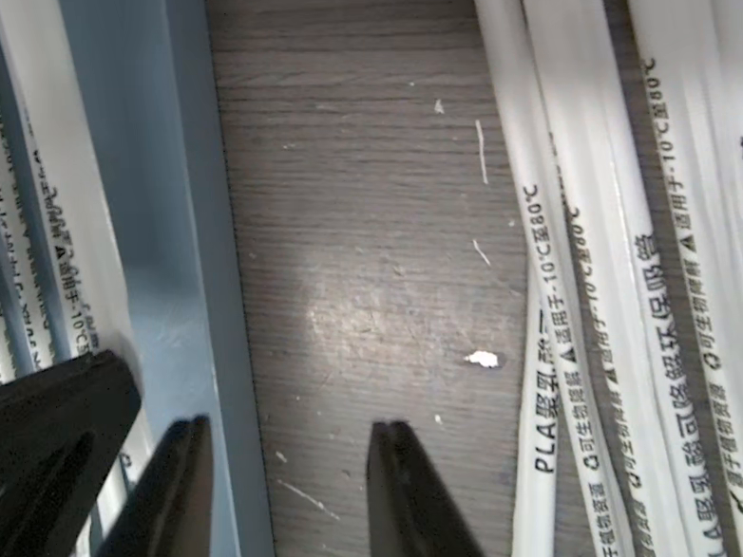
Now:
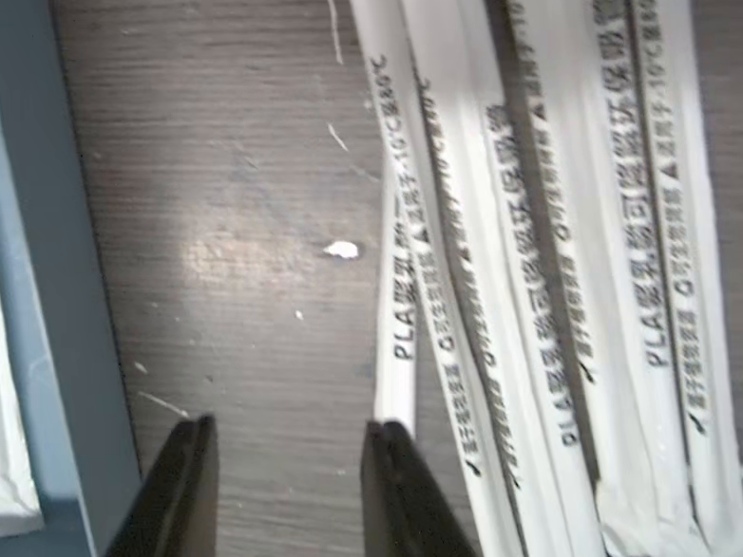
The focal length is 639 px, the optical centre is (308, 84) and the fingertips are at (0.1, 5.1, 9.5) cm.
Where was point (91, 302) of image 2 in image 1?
[240, 391]
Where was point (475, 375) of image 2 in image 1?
[618, 495]
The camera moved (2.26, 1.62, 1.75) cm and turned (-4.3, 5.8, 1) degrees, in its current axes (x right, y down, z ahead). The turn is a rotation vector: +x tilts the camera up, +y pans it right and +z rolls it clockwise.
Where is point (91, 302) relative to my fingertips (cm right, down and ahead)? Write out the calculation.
Same point in image 1: (240, 391)
Lens distortion: small
Corrected for the turn = (240, 391) rotated by (4.3, -5.8, -1) degrees = (182, 340)
Disparity in x = 182 - 91 = 91 px
Pixels from centre = 182 - 308 = -126 px
Depth = (focal length * move right - pixels from centre * move ahead) / disparity = (639 * 2.26 - (-126) * 1.75) / 91 = (1444.14 - (-220.5)) / 91 = 1664.64 / 91 = 18.3 cm
Right of the camera ~ -6.2 cm
Down from the camera ~ 5.8 cm
Offset = (right, down, depth) - fingertips = (-6.2, 5.8, 18.3) - (0.1, 5.1, 9.5) = (-6.3, 0.7, 8.8) cm
If I closed now, would that point be between the fingertips? no
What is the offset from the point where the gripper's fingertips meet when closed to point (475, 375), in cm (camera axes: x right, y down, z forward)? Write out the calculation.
Same point in image 1: (618, 495)
Lens distortion: small
Corrected for the turn = (618, 495) rotated by (4.3, -5.8, -1) degrees = (537, 411)
Disparity in x = 537 - 475 = 62 px
Pixels from centre = 537 - 308 = 229 px
Depth = (focal length * move right - pixels from centre * move ahead) / disparity = (639 * 2.26 - 229 * 1.75) / 62 = (1444.14 - 400.75) / 62 = 1043.39 / 62 = 16.8 cm
Right of the camera ~ 4.4 cm
Down from the camera ~ 7.1 cm
Offset = (right, down, depth) - fingertips = (4.4, 7.1, 16.8) - (0.1, 5.1, 9.5) = (4.3, 2.0, 7.3) cm
If I closed now, would that point be between the fingertips? no
